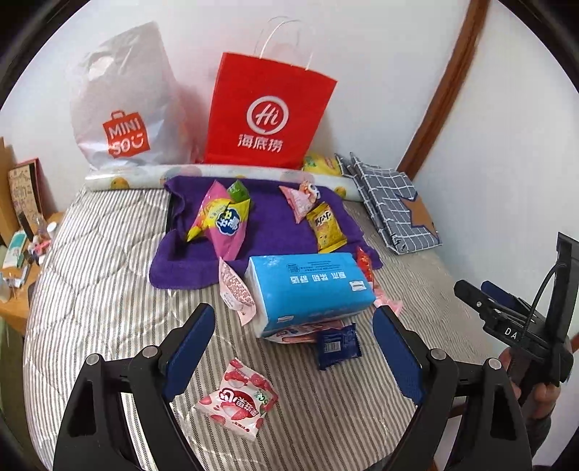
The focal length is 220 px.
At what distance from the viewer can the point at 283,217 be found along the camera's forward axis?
1.375 ft

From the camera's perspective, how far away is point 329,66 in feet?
1.412

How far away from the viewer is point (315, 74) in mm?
336

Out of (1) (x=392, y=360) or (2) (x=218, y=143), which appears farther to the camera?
(2) (x=218, y=143)

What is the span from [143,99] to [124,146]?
0.101 meters

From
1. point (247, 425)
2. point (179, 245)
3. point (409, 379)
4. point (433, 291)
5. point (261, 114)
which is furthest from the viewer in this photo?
point (433, 291)

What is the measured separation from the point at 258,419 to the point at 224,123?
47.5cm

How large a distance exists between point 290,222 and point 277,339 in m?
0.240

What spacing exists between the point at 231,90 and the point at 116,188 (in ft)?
0.941

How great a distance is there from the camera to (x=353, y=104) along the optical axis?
53.4 centimetres

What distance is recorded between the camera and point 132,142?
11.64 inches

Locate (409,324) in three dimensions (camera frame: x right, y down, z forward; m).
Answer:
(0.201, 0.136, 0.334)

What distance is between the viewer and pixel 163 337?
20.9cm

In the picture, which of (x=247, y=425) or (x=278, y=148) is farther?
(x=278, y=148)

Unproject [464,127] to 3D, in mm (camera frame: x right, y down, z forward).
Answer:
(563, -393, 494)

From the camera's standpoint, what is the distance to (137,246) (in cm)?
27.6

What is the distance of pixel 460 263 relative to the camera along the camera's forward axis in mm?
569

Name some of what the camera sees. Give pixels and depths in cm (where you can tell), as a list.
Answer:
- striped grey-and-white quilted bed [91,275]
- dark-blue foil packet [337,346]: 25.0 cm
- pink-and-white strawberry sweet packet [237,402]: 17.4 cm
- crumpled purple towel [268,232]: 38.0 cm
- slumped white plastic shopping bag [127,101]
